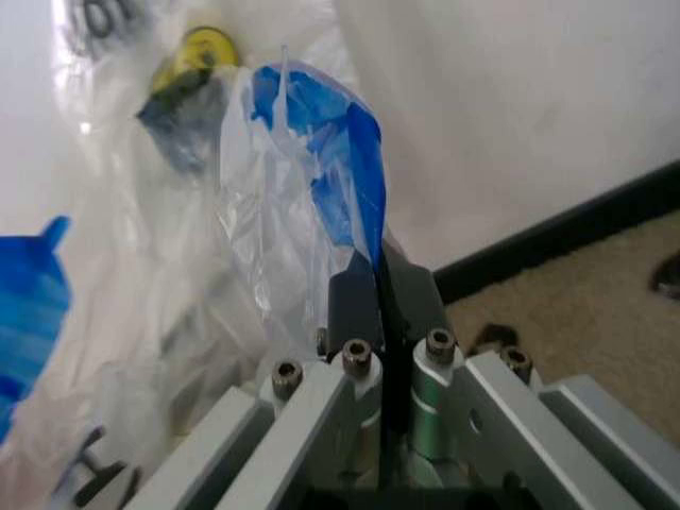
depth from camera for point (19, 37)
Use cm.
Depth: 40.8 cm.
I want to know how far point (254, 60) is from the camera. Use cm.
Somewhere near 33.8 cm.
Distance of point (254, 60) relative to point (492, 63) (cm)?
~25.8 cm
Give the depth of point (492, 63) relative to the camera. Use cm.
About 37.9 cm.
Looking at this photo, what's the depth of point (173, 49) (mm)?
The camera is 366 mm from point (173, 49).
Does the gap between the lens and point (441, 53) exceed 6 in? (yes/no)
Yes.
